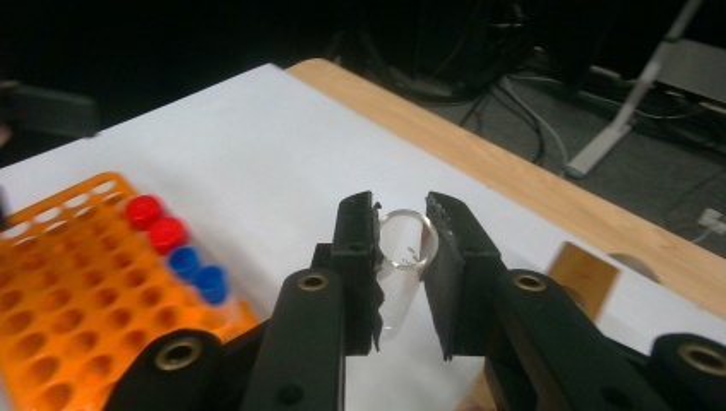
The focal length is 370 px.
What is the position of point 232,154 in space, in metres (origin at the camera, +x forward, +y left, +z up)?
(0.435, 0.152, 0.060)

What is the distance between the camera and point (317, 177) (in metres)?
0.41

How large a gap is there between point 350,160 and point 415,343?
0.22m

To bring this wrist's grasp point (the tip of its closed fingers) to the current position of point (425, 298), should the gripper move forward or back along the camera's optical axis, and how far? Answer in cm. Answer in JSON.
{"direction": "forward", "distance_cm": 19.6}

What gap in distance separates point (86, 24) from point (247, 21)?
0.50 meters

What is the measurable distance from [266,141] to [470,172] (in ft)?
0.82

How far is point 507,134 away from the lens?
1.53 m

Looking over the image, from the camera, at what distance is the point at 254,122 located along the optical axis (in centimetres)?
48.0

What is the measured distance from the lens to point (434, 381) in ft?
0.87

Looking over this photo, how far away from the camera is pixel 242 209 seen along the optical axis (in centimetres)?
37.6

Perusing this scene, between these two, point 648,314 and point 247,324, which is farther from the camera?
point 648,314

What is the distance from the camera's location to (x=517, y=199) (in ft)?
1.37

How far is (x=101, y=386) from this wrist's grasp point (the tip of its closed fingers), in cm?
21.3

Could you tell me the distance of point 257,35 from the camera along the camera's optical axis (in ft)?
4.19

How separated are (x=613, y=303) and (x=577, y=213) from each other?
0.12 m

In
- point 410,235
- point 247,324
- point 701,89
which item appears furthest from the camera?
point 701,89

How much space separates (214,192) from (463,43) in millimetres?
1342

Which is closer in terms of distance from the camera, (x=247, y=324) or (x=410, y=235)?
(x=410, y=235)

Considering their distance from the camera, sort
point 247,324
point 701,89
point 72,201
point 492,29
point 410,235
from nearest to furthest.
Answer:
point 410,235 < point 247,324 < point 72,201 < point 701,89 < point 492,29

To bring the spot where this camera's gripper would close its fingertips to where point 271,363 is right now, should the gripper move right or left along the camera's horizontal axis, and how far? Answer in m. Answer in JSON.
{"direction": "left", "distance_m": 0.021}

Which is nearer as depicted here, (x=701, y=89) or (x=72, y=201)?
(x=72, y=201)

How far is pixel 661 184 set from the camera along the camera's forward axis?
1.32 m

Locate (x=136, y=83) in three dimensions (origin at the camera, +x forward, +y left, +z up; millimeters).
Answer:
(970, 593, 324)

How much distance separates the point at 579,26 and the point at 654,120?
1.703 feet

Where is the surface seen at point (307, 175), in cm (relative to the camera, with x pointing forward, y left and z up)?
(41.1, 6.0, 3.4)

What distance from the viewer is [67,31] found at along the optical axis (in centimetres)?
80.3

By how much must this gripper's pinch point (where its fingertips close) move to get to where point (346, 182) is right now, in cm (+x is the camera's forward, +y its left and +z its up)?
(29.2, 2.5, 3.4)
